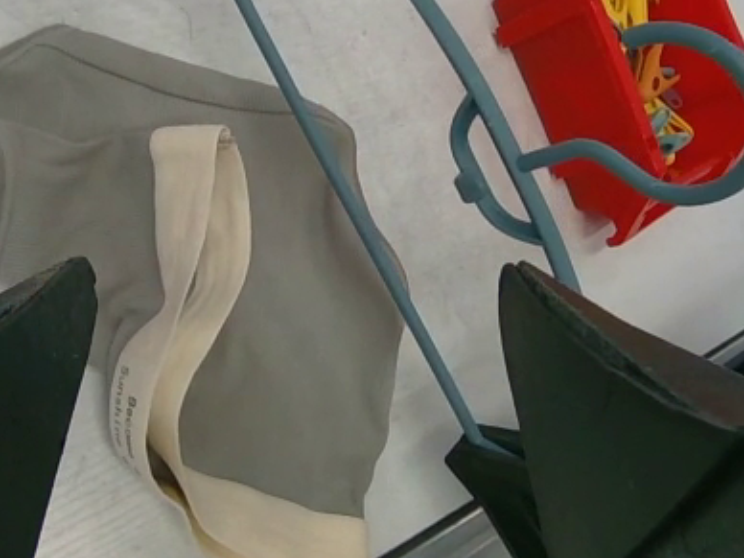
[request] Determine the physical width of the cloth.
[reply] 13.6 cm.
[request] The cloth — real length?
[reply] 27.0 cm.
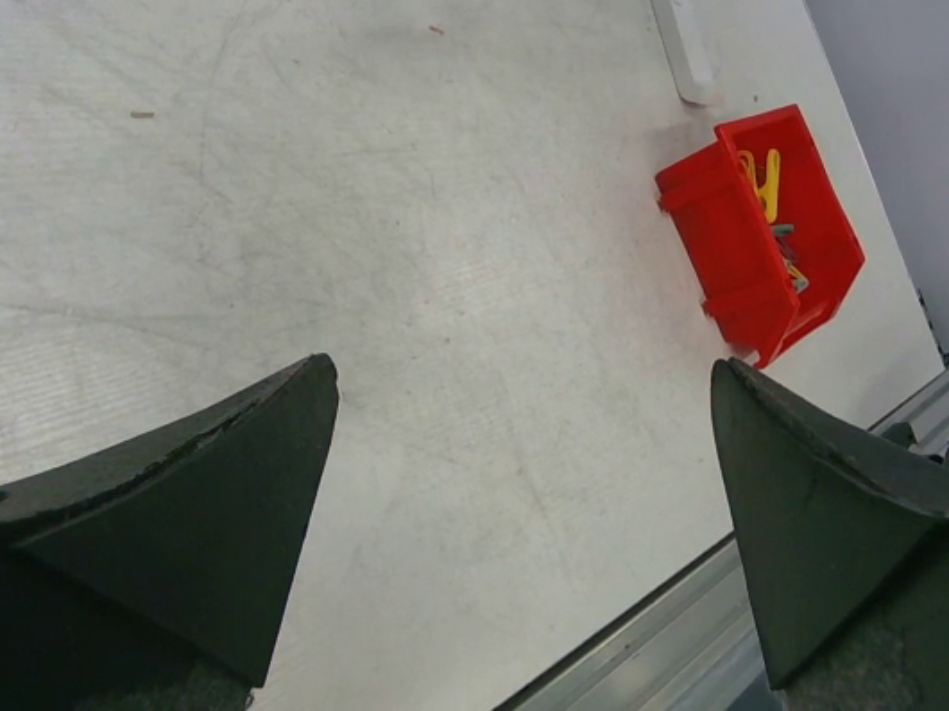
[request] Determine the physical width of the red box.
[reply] 13.1 cm.
